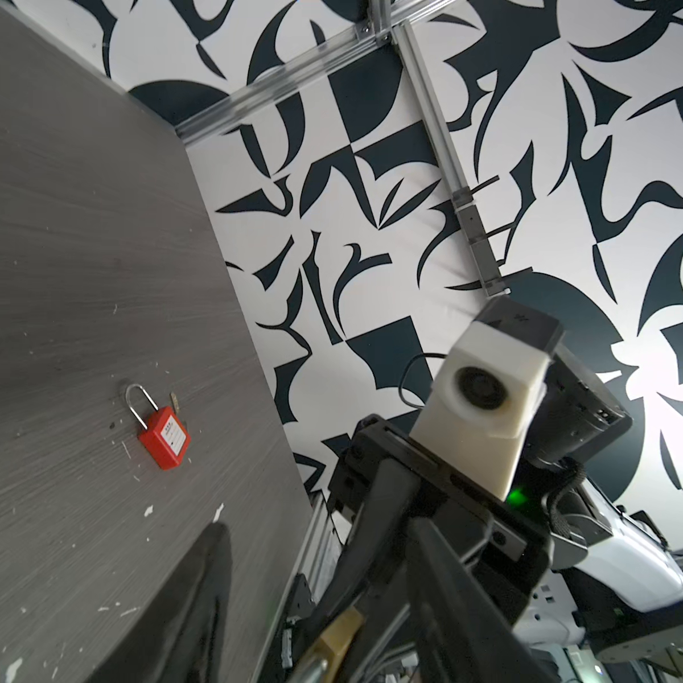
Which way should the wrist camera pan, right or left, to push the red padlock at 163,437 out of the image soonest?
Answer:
Right
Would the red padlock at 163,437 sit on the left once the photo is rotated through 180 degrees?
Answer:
No
